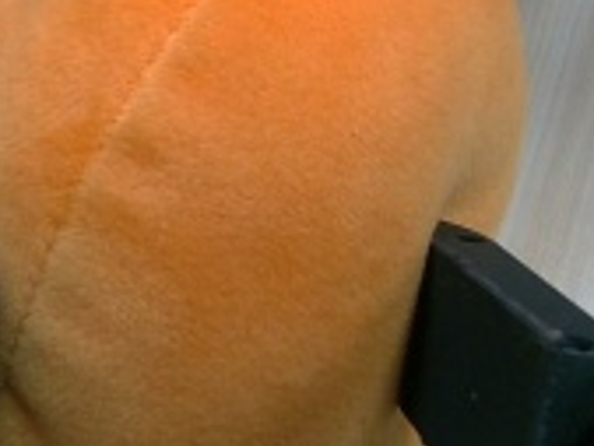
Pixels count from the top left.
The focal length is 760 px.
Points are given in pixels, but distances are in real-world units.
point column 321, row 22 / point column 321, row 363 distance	1.3 inches.
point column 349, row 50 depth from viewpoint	3.1 inches.
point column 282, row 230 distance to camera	2.9 inches.
